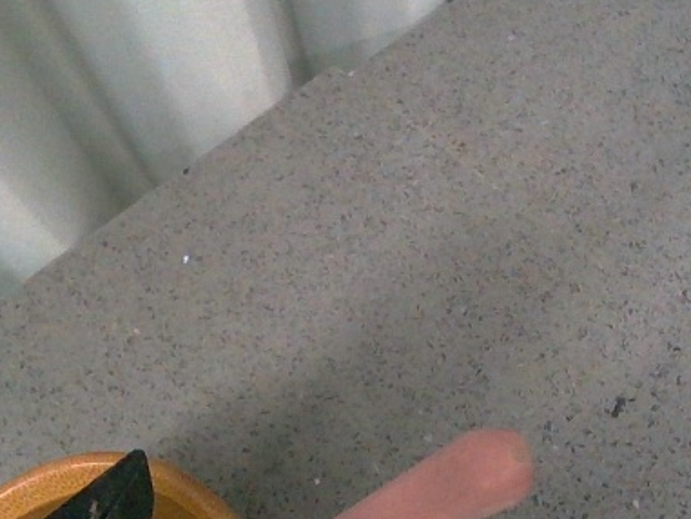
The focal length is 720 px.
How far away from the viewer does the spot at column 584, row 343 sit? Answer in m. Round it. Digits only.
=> 0.30
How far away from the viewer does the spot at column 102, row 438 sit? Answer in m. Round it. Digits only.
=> 0.30
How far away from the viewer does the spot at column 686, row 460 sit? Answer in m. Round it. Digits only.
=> 0.27
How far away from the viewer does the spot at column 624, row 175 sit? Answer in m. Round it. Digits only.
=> 0.34
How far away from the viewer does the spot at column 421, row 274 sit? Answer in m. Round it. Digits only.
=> 0.33
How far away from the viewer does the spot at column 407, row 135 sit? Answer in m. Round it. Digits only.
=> 0.37
